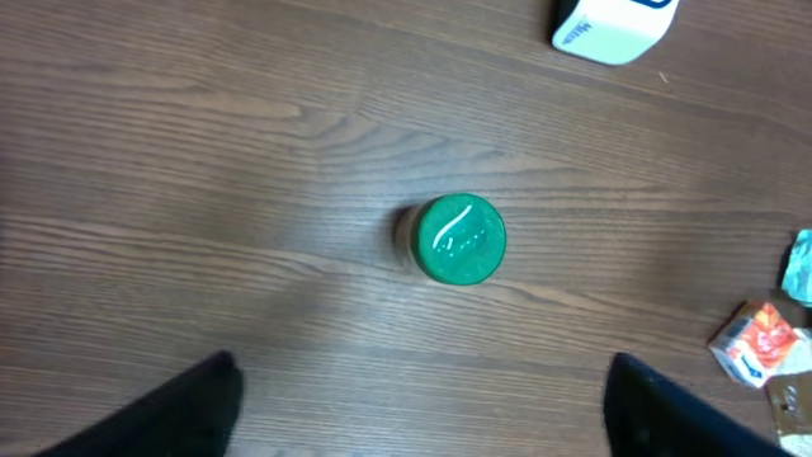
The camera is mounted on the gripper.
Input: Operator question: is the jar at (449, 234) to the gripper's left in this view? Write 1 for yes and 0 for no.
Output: 0
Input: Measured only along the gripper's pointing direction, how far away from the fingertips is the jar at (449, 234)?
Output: Roughly 183 millimeters.
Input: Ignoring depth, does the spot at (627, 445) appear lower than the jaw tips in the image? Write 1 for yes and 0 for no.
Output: 1.
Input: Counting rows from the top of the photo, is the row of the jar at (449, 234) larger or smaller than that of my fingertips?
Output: Smaller.
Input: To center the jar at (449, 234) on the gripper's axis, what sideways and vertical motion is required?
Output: Right 30 millimeters, down 56 millimeters.
